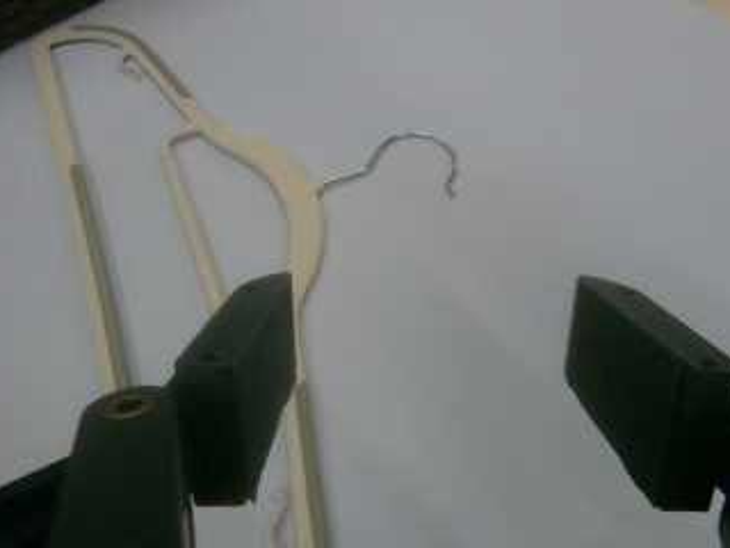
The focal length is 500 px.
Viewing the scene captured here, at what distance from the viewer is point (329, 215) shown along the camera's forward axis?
268 millimetres

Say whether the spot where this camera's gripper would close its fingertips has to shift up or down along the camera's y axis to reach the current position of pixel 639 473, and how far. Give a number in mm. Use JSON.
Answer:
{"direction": "down", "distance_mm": 24}

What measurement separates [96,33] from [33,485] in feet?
1.245

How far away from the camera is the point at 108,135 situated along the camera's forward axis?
0.306 meters

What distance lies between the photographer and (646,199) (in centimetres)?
26.0

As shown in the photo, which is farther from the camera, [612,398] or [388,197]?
[388,197]

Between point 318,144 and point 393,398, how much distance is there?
0.510 feet

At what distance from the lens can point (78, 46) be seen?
1.148 feet

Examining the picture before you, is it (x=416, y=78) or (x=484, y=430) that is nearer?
(x=484, y=430)

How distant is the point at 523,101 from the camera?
0.300 metres

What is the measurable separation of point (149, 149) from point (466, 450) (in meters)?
0.244

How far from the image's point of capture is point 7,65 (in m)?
0.345

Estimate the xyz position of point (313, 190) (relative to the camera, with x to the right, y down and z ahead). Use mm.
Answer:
(-28, -46, 274)

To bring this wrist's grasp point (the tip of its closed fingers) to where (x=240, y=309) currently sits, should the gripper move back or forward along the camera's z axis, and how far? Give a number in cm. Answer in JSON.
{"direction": "back", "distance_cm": 2.6}

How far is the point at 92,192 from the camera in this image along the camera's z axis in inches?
11.25

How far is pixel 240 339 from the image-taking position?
0.248 feet

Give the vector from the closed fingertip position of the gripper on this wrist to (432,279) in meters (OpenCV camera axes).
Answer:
(0.020, -0.004, 0.134)

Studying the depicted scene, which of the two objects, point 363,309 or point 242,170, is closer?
point 363,309

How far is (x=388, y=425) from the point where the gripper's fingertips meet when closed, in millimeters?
117

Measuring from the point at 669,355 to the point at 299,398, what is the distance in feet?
0.561

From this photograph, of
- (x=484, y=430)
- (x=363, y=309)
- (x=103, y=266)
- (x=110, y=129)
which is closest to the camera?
(x=484, y=430)

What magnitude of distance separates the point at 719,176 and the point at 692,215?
34 mm

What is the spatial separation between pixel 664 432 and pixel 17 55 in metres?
0.432

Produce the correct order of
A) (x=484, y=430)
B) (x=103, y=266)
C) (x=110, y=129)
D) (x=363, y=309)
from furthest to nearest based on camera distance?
(x=110, y=129), (x=103, y=266), (x=363, y=309), (x=484, y=430)

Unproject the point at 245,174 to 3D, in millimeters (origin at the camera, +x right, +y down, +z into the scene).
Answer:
(-68, -56, 285)

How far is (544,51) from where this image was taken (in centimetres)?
32.0

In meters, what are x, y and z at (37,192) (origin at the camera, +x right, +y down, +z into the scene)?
(-0.186, -0.046, 0.289)
